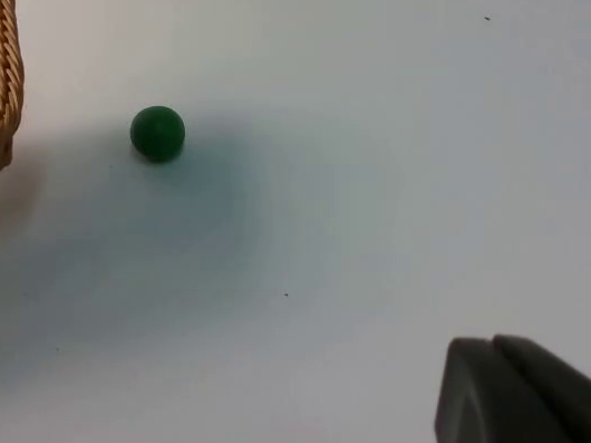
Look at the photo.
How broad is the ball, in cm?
4.3 cm

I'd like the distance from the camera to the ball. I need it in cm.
53.2 cm

